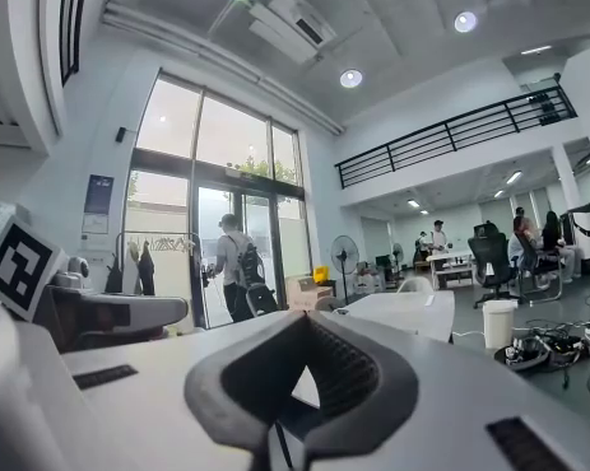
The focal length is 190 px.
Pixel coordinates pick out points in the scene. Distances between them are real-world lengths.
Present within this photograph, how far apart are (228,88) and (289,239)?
342.7cm

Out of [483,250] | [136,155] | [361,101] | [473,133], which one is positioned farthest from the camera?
[361,101]

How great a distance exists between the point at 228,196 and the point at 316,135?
322.1 cm

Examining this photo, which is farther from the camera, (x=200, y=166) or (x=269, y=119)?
(x=269, y=119)

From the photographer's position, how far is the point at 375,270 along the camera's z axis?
501.5 centimetres

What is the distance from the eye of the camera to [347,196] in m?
4.967

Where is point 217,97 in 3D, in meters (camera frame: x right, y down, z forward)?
(-1.654, -2.791, 3.261)

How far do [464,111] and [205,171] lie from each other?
5.426 meters

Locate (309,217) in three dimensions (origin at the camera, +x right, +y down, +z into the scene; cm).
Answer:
(32.7, -43.4, 448.6)

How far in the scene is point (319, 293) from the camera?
3177 millimetres

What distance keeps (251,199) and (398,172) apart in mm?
3324

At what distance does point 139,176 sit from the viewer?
2.303 m

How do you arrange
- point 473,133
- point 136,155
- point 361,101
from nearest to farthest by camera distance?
point 136,155, point 473,133, point 361,101

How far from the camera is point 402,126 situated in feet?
12.745

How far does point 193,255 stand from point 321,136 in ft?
15.040

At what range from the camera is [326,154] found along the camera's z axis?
16.784ft

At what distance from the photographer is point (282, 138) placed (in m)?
4.494

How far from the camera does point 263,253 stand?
362.4 centimetres

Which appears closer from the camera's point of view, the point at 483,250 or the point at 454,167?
the point at 483,250

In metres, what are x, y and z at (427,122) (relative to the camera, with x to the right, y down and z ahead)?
(3.061, -2.595, 3.415)

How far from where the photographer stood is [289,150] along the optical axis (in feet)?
15.281

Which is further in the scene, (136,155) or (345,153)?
(345,153)

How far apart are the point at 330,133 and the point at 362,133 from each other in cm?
109.2
